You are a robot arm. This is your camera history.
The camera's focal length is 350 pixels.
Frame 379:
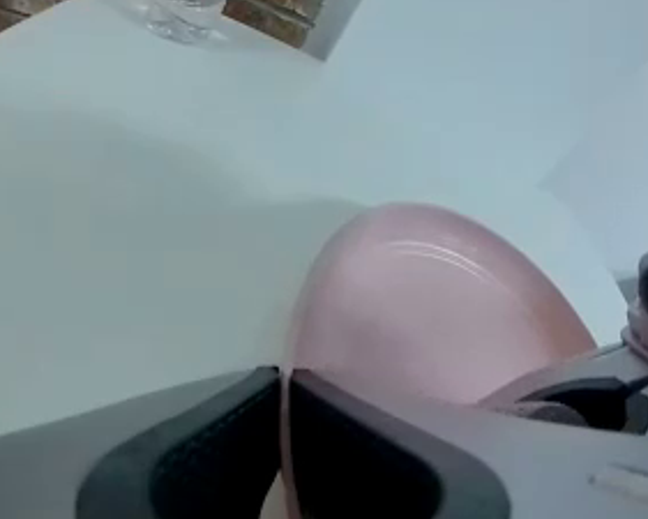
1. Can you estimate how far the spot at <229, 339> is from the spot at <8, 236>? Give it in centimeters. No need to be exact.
10
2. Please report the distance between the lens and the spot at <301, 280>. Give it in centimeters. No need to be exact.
17
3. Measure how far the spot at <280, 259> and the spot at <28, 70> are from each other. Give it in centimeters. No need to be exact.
19
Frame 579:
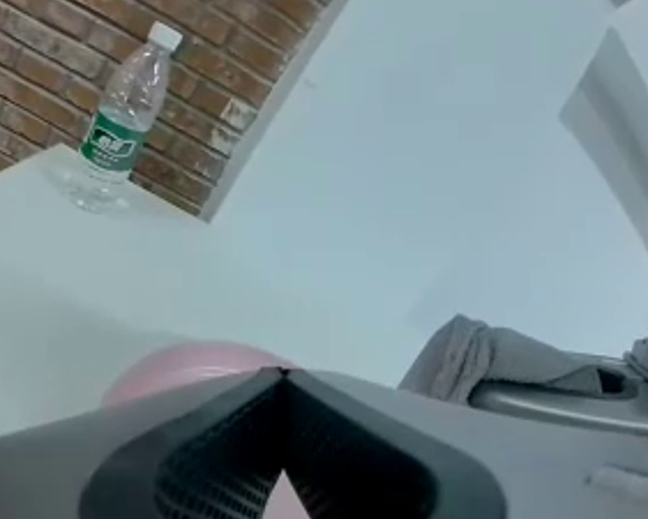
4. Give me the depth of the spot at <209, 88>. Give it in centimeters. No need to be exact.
57
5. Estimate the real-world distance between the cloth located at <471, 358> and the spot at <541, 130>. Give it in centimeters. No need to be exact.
56
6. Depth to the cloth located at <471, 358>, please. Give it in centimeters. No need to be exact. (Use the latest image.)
15
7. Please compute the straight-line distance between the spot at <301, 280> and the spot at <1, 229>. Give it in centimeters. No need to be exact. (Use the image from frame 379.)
13
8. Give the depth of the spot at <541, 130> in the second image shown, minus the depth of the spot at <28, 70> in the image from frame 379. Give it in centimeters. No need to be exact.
40
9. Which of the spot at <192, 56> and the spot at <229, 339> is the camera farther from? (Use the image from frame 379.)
spot at <192, 56>
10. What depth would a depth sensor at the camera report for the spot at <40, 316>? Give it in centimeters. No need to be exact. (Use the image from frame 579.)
22
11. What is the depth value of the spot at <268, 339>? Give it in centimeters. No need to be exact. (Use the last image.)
39
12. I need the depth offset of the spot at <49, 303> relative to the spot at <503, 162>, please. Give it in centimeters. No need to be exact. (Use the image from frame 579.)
-32
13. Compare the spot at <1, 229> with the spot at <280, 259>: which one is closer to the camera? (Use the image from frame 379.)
spot at <1, 229>
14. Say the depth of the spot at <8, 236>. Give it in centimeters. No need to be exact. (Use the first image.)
10
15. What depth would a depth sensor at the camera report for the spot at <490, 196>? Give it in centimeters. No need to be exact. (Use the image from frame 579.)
59
